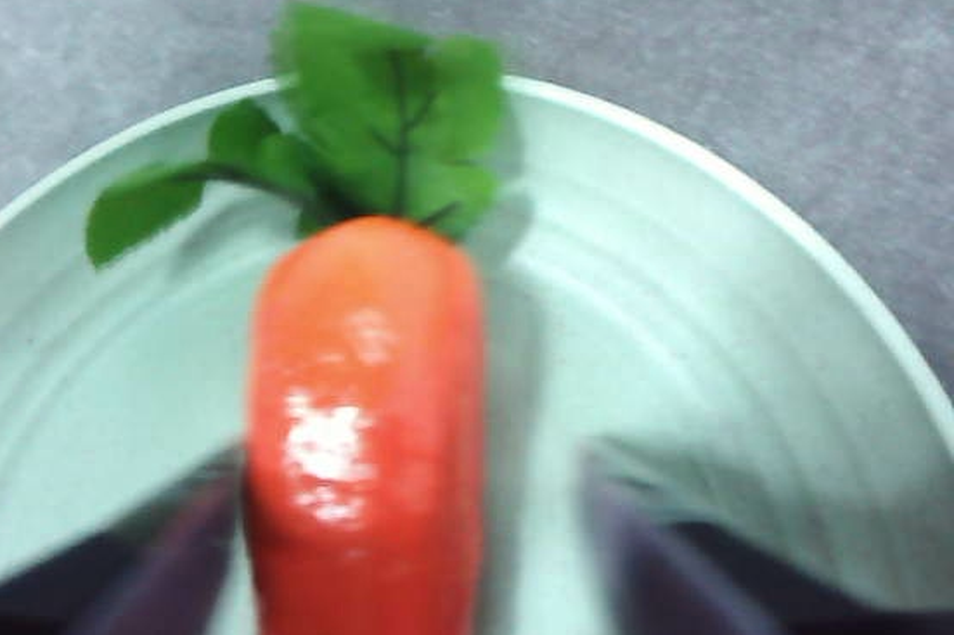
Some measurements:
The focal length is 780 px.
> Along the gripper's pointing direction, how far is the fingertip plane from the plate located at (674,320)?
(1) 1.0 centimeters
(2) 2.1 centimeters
(2)
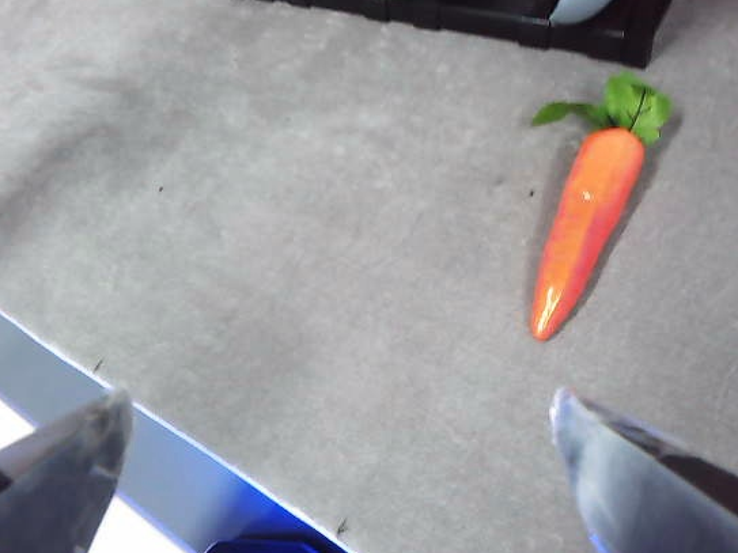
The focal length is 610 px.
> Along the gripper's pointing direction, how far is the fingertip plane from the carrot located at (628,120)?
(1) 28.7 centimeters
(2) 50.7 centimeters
(1)
